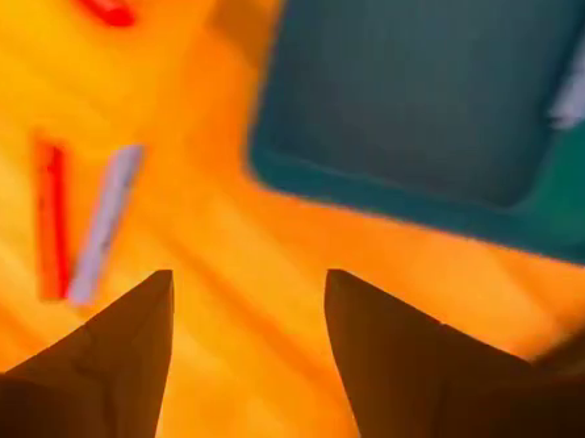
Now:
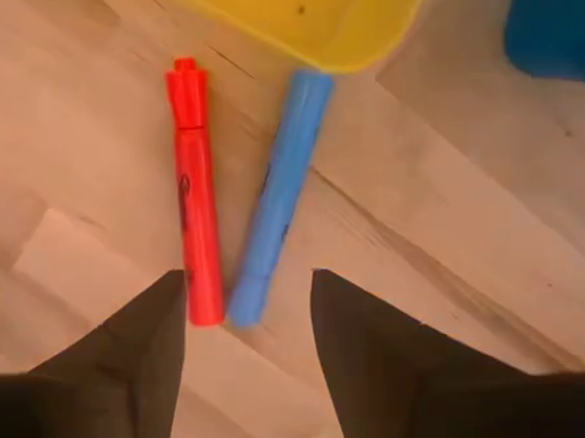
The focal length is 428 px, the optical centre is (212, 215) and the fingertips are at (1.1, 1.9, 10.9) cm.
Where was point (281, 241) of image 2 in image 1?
[103, 250]
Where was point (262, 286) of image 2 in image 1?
[91, 279]
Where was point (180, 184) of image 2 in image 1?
[39, 204]
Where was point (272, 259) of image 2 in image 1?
[96, 262]
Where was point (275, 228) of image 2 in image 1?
[98, 241]
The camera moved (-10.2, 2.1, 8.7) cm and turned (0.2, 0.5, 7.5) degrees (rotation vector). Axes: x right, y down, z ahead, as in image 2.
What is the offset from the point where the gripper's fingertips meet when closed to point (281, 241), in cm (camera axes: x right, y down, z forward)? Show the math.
Same point in image 1: (103, 250)
Lens distortion: small
Corrected for the turn = (103, 250) rotated by (-0.2, -0.5, -7.5) degrees = (105, 266)
Disparity in x = 105 - 281 = -176 px
Pixels from centre = 105 - 212 = -107 px
Depth = (focal length * move right - pixels from centre * move ahead) / disparity = (428 * (-10.2) - (-107) * 8.7) / (-176) = (-4365.6 - (-930.9)) / (-176) = -3434.7 / (-176) = 19.5 cm
Right of the camera = (x - centre x) * depth / focal length = (281 - 212) * 19.5 / 428 = 3.1 cm
Down from the camera = (y - centre y) * depth / focal length = (241 - 215) * 19.5 / 428 = 1.2 cm
From the fingertips = (right, down, depth) - fingertips = (3.1, 1.2, 19.5) - (1.1, 1.9, 10.9) = (2.0, -0.7, 8.6) cm
Between the fingers? no
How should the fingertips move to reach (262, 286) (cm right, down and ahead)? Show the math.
Same point in image 1: (91, 279)
Lens distortion: small
Corrected for the turn = (91, 279) rotated by (-0.2, -0.5, -7.5) degrees = (96, 296)
Disparity in x = 96 - 262 = -166 px
Pixels from centre = 96 - 212 = -116 px
Depth = (focal length * move right - pixels from centre * move ahead) / disparity = (428 * (-10.2) - (-116) * 8.7) / (-166) = (-4365.6 - (-1009.2)) / (-166) = -3356.4 / (-166) = 20.2 cm
Right of the camera = (x - centre x) * depth / focal length = (262 - 212) * 20.2 / 428 = 2.4 cm
Down from the camera = (y - centre y) * depth / focal length = (286 - 215) * 20.2 / 428 = 3.4 cm
From the fingertips = (right, down, depth) - fingertips = (2.4, 3.4, 20.2) - (1.1, 1.9, 10.9) = (1.3, 1.5, 9.3) cm
Between the fingers? no
